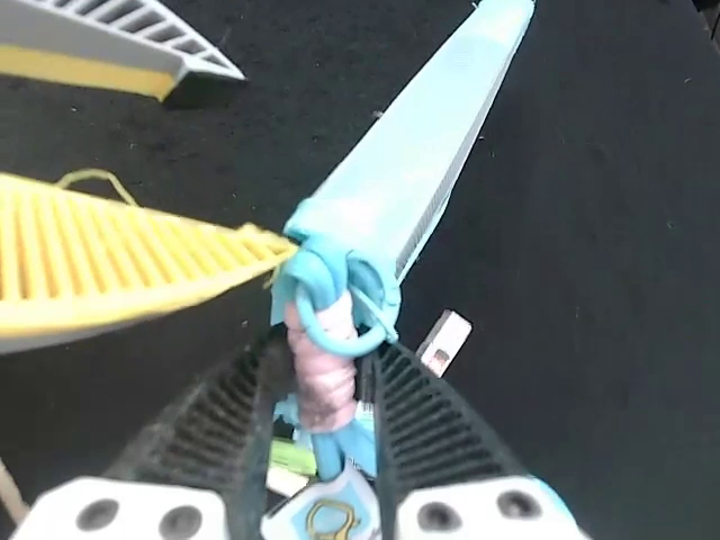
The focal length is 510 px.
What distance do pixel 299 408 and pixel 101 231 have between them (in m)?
0.063

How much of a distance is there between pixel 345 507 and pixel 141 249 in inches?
3.26

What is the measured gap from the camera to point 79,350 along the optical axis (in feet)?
0.939

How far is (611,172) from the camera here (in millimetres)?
370

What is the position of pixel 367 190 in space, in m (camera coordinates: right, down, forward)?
(0.004, -0.020, 0.137)

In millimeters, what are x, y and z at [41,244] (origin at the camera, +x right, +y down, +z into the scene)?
(-44, -3, 72)

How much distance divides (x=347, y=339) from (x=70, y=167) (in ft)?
0.815

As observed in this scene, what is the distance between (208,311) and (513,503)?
25.8 centimetres

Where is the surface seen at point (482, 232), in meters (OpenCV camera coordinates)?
(0.087, -0.022, 0.346)

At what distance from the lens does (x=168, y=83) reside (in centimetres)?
11.5

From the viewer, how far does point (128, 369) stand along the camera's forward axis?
29.2cm

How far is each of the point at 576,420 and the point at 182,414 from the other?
334 mm

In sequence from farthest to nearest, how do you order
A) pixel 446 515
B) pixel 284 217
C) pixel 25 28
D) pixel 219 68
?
pixel 284 217 → pixel 219 68 → pixel 25 28 → pixel 446 515

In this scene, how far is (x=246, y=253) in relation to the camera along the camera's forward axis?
0.328 feet

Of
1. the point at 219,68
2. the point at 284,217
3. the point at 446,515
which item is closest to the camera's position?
the point at 446,515

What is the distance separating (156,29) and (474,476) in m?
0.103

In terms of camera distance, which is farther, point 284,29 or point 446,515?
point 284,29

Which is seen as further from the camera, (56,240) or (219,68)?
(219,68)

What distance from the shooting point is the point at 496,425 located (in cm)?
34.2

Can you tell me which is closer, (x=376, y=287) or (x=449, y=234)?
(x=376, y=287)

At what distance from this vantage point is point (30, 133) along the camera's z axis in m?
0.287

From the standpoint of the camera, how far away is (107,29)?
9.7 cm

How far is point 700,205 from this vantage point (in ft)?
1.268
